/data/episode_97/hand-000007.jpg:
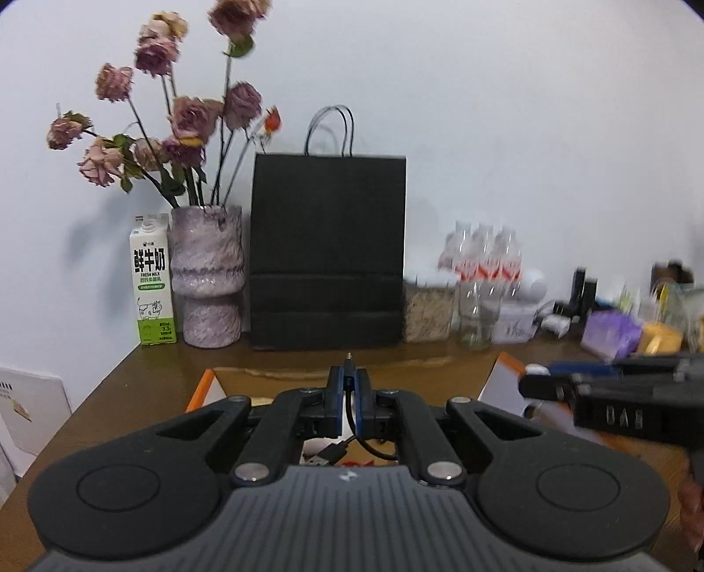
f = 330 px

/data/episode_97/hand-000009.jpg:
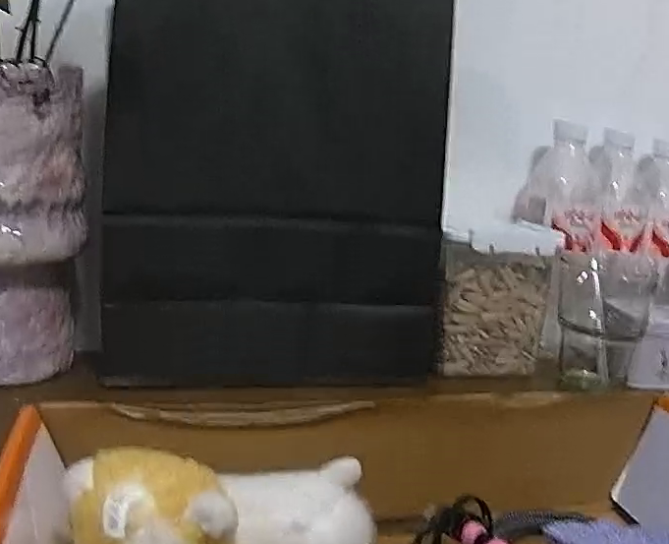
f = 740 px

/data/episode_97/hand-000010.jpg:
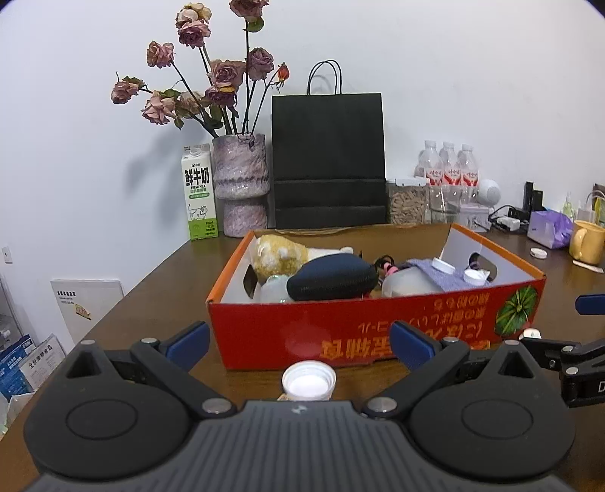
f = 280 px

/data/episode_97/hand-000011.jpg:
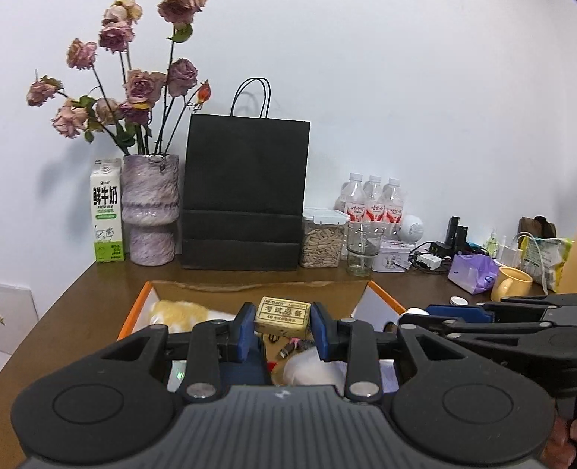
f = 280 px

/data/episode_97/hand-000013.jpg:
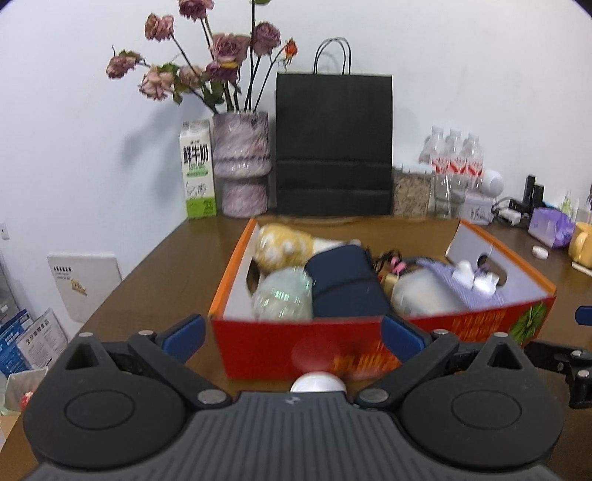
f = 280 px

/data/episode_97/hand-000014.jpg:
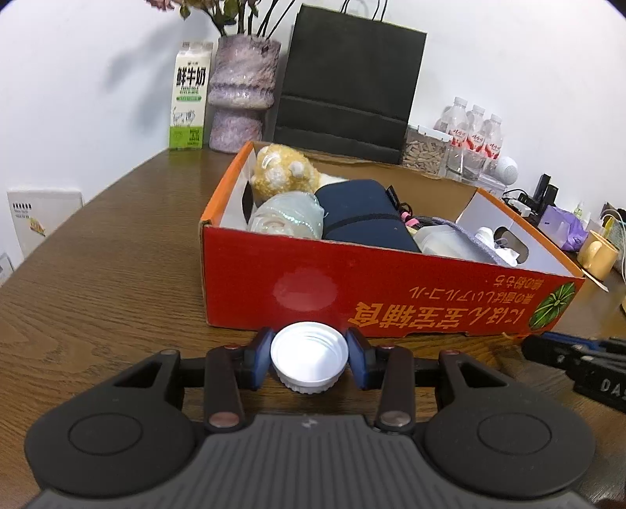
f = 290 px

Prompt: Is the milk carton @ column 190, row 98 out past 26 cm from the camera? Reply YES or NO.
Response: YES

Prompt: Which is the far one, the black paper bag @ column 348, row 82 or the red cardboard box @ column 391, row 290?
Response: The black paper bag is more distant.

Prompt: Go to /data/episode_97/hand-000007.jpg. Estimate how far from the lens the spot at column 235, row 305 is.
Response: Close to 55.8 cm.

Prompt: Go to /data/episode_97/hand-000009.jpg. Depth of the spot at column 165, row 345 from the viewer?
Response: 53.7 cm or so.

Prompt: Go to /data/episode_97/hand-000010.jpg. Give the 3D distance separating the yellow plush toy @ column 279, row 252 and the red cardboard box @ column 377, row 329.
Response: I get 14.7 cm.

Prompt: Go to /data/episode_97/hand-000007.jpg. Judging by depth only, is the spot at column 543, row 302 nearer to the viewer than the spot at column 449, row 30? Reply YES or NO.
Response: NO

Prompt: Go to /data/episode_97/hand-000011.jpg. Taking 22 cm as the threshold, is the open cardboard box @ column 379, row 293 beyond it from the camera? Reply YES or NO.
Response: YES

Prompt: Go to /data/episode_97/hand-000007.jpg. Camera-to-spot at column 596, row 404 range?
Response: That's 11.1 cm.

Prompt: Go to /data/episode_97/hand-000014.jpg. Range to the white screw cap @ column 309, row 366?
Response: About 14.6 cm.

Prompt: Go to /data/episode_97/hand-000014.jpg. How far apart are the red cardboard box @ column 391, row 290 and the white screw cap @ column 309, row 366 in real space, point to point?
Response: My estimate is 6.3 cm.

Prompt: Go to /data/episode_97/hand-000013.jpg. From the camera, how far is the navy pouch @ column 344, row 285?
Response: Somewhere near 25.2 cm.

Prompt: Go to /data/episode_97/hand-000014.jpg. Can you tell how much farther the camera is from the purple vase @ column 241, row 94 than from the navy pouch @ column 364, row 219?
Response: Roughly 25.2 cm farther from the camera.

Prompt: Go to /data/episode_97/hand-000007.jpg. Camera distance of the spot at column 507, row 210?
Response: Maybe 68.4 cm.

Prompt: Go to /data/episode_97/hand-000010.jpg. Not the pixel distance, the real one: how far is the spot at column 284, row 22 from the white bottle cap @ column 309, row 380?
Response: It's about 82.9 cm.

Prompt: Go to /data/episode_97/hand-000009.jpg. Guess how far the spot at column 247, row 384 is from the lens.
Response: Close to 55.5 cm.

